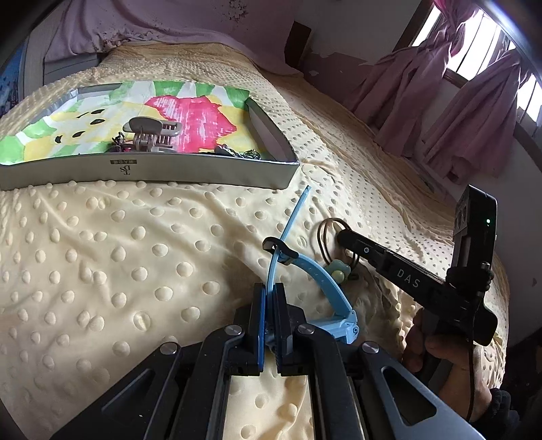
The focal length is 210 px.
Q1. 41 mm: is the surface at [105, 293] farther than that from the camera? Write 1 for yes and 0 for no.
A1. 1

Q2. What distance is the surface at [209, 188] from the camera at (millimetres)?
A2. Looks like 173 mm.

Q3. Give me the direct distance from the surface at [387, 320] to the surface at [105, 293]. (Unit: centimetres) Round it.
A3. That's roughly 23 cm.

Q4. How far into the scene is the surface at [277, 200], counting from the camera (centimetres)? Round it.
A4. Maybe 20 cm.

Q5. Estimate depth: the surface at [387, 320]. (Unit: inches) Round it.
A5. Maybe 7 in.

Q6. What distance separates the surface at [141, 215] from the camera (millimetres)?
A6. It's 132 mm away.

